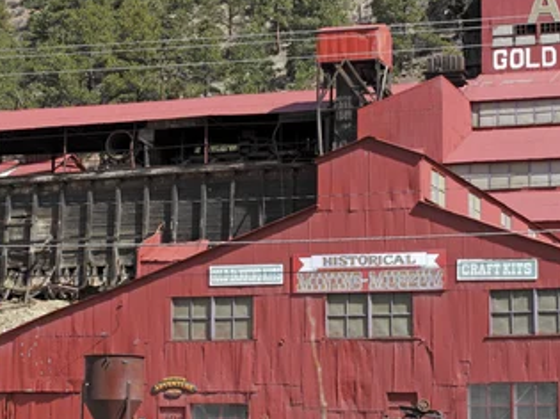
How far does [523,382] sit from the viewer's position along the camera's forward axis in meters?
33.4

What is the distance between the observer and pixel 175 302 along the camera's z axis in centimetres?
3666

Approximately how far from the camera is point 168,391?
36.3m

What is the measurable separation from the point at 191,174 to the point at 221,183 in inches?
59.5

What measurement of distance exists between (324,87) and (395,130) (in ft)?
13.0

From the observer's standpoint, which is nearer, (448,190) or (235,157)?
(448,190)

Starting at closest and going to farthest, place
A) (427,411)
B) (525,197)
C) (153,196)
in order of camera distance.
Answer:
(427,411) → (525,197) → (153,196)

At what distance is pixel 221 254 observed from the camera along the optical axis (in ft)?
119

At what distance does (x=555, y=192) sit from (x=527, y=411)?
16972 millimetres

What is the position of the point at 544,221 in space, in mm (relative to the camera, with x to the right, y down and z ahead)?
(9969, 446, 46803)

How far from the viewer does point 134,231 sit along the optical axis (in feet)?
190

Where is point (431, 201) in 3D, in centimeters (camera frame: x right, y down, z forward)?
(436, -23, 3612)

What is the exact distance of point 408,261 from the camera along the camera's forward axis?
114ft

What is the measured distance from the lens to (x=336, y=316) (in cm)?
3531

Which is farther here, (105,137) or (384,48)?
(105,137)

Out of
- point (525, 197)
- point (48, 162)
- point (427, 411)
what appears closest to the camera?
point (427, 411)

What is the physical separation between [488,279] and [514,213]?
1154 centimetres

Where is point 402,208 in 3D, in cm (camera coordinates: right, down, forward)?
(345, -2, 3523)

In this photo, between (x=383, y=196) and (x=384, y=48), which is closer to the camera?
(x=383, y=196)

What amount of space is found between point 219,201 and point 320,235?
2063cm

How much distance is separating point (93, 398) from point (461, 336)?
402 inches

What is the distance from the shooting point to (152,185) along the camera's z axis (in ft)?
189

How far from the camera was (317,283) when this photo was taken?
35.4m
